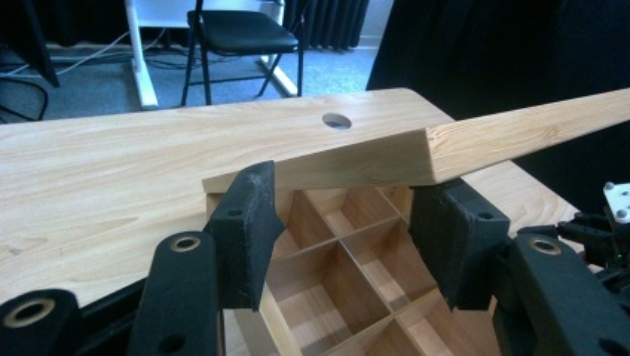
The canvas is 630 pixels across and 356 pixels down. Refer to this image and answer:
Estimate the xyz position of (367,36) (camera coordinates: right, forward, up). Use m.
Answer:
(0.418, 2.549, 1.128)

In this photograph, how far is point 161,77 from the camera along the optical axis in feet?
5.454

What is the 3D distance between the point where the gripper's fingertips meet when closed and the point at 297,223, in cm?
20.4

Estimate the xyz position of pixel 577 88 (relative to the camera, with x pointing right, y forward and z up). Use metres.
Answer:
(0.857, 1.045, 0.295)

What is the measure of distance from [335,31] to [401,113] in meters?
1.952

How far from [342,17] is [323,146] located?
209.5cm

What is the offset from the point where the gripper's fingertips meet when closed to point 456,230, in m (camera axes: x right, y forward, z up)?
(0.024, -0.036, -0.005)

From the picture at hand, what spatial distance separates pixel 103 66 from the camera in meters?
1.648

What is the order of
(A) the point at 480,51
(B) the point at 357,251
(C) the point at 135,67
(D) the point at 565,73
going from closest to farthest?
(B) the point at 357,251 < (D) the point at 565,73 < (A) the point at 480,51 < (C) the point at 135,67

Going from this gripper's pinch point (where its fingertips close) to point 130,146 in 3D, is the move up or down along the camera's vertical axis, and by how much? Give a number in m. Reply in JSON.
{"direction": "up", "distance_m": 0.047}

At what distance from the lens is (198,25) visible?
113.2 centimetres

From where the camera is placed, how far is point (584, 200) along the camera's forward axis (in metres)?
1.071

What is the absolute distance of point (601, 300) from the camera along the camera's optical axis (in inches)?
2.11

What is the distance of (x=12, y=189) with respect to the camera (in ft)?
1.035

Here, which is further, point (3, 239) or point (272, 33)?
point (272, 33)

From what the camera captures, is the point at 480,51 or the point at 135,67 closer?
the point at 480,51

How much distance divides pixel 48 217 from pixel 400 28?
135.9 centimetres

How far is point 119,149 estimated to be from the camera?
387 mm

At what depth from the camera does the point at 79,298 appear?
0.252 meters

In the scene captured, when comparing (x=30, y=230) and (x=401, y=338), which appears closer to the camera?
(x=401, y=338)

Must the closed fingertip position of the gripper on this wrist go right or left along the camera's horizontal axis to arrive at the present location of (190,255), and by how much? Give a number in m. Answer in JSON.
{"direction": "left", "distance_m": 0.035}

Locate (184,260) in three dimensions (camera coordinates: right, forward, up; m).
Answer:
(-0.026, 0.064, -0.016)

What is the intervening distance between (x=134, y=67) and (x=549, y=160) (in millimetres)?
1861

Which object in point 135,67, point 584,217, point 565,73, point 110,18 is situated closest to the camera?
point 584,217

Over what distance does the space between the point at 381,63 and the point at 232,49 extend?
0.676 meters

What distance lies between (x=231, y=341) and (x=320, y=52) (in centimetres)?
233.3

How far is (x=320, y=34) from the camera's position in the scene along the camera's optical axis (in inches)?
89.51
